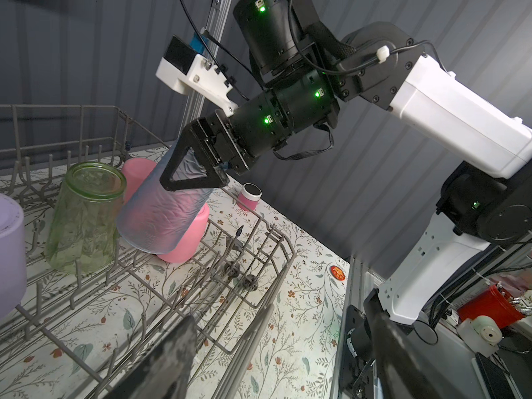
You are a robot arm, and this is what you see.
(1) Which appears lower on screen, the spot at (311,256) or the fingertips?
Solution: The fingertips.
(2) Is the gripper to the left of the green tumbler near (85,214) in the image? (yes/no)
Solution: No.
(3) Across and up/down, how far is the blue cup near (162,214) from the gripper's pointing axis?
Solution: Left: 5.6 inches; down: 1.8 inches.
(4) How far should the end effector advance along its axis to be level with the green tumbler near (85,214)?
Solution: 7.0 inches.
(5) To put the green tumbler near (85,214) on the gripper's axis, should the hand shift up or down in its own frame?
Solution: Down.
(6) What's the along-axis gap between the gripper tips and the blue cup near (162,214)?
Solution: 6.6 inches.
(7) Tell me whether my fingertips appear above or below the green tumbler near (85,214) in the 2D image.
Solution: Below.
